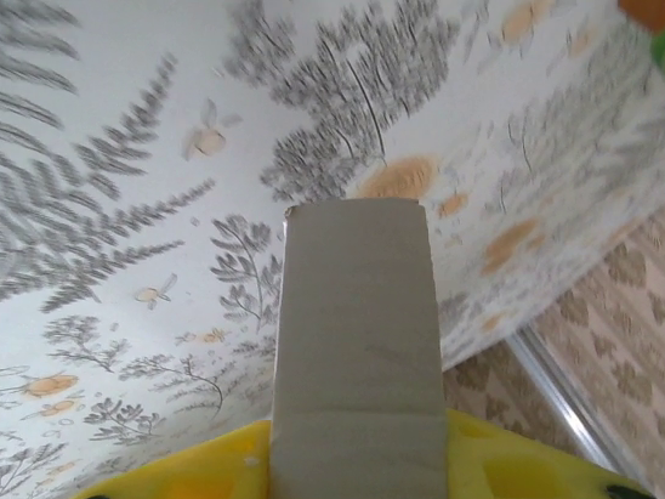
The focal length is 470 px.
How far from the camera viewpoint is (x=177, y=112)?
11.6cm

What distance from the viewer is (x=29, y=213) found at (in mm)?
120

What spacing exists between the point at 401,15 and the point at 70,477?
0.337 m

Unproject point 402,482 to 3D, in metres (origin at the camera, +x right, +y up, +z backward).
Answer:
(0.011, -0.035, -0.070)

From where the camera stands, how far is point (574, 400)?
0.787 metres

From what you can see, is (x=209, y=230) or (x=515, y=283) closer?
(x=209, y=230)

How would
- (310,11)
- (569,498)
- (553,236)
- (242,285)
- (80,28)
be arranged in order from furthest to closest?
(553,236) > (242,285) > (310,11) > (80,28) > (569,498)

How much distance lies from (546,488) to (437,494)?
15 mm

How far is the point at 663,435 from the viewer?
65.3 centimetres

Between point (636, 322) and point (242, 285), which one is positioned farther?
point (636, 322)

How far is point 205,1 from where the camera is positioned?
9.8cm

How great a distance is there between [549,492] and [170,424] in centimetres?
29.6

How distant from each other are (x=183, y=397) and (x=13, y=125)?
217mm

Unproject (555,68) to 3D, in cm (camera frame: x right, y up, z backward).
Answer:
(8.5, 6.9, -18.0)

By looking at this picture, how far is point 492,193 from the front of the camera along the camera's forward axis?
0.827 feet

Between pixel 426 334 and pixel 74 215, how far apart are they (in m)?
0.100

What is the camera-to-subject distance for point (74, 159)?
113 mm

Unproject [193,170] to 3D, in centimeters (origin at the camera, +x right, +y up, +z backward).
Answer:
(-3.9, 2.2, -13.5)

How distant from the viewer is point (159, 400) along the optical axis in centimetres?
26.8

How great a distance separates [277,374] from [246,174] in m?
0.082

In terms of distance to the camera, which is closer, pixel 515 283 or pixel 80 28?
pixel 80 28

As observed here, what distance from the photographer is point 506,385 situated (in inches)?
32.46

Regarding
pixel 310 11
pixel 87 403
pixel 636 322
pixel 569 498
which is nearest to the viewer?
pixel 569 498
